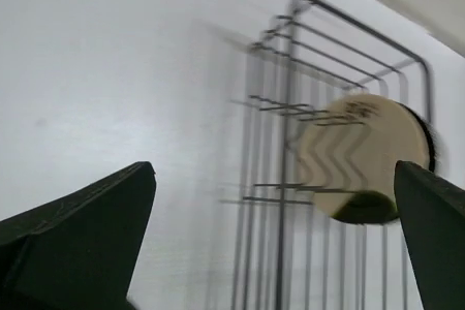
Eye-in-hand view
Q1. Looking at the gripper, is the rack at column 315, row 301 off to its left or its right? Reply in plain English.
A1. In the photo, the rack is found to the right of the gripper.

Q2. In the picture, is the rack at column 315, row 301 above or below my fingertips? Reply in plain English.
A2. In the picture, the rack at column 315, row 301 is below the fingertips.

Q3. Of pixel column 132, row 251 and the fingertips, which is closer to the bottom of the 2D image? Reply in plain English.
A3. Pixel column 132, row 251 is nearer the bottom of the 2D image than the fingertips.

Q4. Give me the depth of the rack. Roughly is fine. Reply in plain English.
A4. Measured from the camera, the rack is 0.49 metres away.

